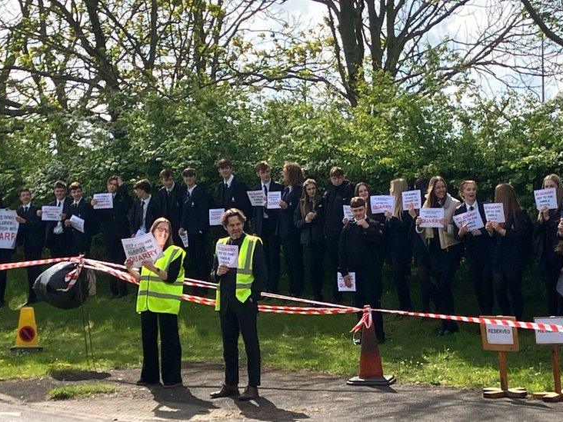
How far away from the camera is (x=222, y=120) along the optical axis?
1940 centimetres

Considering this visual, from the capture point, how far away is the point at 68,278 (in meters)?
13.6

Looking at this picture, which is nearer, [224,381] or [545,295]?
[224,381]

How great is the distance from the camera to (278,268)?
17.0 meters

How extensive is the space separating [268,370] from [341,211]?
11.2 ft

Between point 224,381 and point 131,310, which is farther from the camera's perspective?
point 131,310

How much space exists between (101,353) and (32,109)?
35.7 ft

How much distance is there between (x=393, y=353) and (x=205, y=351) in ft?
9.09

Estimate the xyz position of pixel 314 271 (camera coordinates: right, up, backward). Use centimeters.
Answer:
(53, -96, -1607)

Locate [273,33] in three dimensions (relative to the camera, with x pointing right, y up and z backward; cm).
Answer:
(-22, 491, -2801)

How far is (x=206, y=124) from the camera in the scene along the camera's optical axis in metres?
19.5

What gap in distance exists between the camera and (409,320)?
1491cm

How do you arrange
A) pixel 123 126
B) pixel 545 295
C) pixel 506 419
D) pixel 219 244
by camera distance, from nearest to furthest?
pixel 506 419 < pixel 219 244 < pixel 545 295 < pixel 123 126

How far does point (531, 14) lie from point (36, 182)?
10993mm

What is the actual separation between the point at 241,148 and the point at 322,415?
32.0ft

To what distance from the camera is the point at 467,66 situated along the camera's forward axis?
2364cm

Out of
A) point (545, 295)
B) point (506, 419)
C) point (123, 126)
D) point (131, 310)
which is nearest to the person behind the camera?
point (506, 419)

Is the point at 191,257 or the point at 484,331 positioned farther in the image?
the point at 191,257

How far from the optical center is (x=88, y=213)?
18.7m

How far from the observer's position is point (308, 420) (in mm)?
9544

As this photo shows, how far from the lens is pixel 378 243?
13.4 meters

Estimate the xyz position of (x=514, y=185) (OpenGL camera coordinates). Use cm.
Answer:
(329, 36, -1416)

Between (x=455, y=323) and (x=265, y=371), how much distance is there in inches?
120
